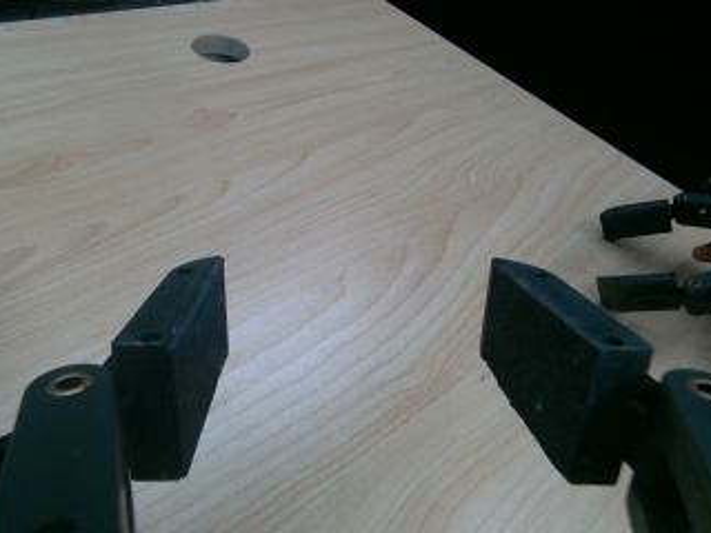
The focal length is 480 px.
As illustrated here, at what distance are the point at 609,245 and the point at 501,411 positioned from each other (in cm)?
18.1

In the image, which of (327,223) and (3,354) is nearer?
(3,354)

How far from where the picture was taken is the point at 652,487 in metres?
0.07

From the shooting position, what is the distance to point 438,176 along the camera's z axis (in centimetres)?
36.0

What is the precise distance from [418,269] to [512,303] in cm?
20.0

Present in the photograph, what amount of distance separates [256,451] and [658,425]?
0.16 m

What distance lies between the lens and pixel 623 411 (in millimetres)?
73

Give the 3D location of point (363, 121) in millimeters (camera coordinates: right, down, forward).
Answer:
(5, -115, 383)

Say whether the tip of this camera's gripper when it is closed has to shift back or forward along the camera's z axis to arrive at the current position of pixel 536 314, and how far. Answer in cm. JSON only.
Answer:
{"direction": "back", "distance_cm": 2.9}

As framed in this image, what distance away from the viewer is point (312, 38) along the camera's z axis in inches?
17.91

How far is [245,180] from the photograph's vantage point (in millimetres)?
302

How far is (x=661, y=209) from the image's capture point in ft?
1.10

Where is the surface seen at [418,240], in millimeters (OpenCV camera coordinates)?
(39, -16, 308)

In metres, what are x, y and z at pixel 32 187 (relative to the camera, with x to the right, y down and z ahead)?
(-0.181, -0.044, 0.253)

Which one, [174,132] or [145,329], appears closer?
[145,329]

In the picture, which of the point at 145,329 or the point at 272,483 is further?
the point at 272,483

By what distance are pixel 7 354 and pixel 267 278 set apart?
12.4 centimetres

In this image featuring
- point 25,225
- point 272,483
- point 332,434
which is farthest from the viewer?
point 25,225

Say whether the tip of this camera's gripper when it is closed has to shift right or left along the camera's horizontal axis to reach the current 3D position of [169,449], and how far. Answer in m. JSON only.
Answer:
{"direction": "left", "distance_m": 0.027}

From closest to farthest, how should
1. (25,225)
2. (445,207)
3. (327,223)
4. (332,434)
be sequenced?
(332,434), (25,225), (327,223), (445,207)

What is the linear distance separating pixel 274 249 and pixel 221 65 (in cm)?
20.1

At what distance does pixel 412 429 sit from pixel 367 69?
0.33m

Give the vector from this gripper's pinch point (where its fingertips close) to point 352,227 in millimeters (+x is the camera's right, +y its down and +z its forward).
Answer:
(-1, -32, 187)

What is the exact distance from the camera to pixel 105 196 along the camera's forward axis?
0.862 feet

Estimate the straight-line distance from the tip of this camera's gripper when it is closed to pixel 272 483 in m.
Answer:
0.12

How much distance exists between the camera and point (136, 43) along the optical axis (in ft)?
1.23

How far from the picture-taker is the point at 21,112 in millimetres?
289
